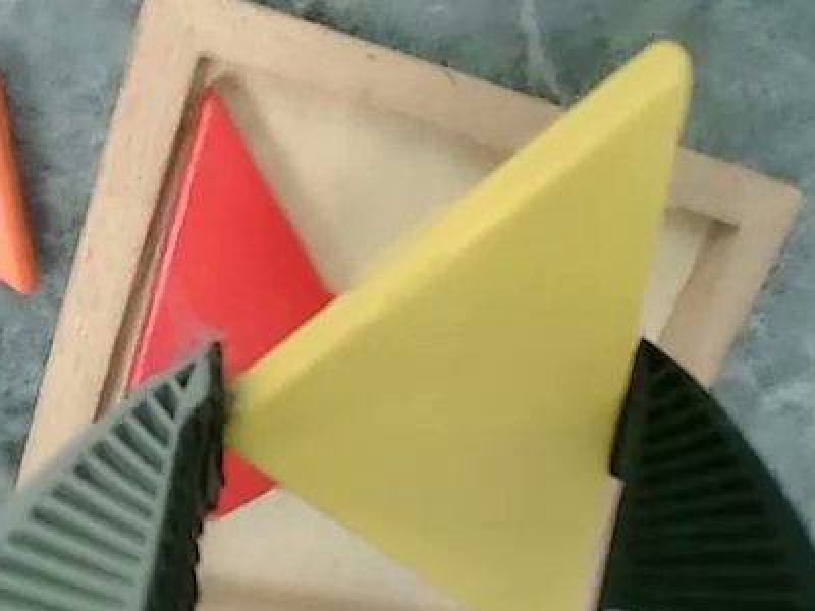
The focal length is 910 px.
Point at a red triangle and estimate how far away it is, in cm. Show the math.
Pixel: (233, 284)
Edges: (165, 237), (318, 277)
Size in the image = √((318 - 165)² + (277 - 237)²) = 158 px
Real size ≈ 2.7 cm
Distance from the camera = focal length × real size / size in the image = 910 × 2.7 / 158 = 15.6 cm
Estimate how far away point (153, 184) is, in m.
0.154
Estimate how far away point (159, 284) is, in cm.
16.0
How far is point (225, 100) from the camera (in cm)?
15.2
